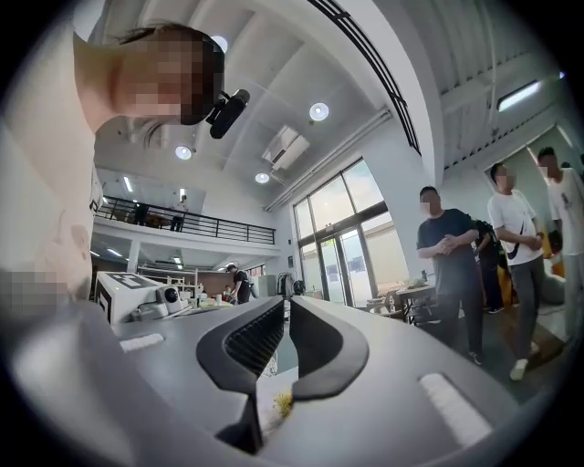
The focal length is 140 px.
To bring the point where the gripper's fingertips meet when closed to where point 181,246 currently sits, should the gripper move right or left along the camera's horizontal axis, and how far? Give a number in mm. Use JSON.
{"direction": "left", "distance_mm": 3486}

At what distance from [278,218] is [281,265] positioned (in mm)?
2130

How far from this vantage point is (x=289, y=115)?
11.421ft

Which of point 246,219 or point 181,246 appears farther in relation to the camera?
point 246,219

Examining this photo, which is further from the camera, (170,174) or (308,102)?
(170,174)

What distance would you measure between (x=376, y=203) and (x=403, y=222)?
91.9 cm

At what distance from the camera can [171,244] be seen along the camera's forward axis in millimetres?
3602

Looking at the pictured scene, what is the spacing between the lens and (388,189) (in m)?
2.85

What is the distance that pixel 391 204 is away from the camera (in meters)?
2.78

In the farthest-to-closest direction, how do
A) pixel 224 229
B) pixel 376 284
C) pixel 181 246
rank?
1. pixel 224 229
2. pixel 181 246
3. pixel 376 284

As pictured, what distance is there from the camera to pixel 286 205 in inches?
234.13

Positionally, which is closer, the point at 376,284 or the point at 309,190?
the point at 376,284

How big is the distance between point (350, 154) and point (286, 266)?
4.58 meters

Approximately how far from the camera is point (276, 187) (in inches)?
248.45

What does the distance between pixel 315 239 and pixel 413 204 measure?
311.7 centimetres

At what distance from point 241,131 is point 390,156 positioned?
14.657 ft

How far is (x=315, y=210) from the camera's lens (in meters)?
5.01

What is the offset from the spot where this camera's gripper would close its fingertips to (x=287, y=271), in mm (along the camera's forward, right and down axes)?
(5153, -52, 1558)

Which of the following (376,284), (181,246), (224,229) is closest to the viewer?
(376,284)

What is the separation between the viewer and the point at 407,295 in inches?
50.65

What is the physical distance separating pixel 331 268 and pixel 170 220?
5731 millimetres

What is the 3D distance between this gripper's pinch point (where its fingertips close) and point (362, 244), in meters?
3.91

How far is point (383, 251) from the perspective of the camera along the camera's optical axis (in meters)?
3.01

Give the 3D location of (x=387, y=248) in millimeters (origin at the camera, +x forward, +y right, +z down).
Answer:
(2949, 2389, 451)

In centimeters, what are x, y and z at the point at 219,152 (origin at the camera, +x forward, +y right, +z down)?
(452.7, -265.2, -293.9)

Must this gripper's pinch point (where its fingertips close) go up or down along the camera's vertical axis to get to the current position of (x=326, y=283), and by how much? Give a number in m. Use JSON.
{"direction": "down", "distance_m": 1.638}

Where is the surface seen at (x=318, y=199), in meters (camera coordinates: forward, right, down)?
(4.974, 1.055, -1.139)
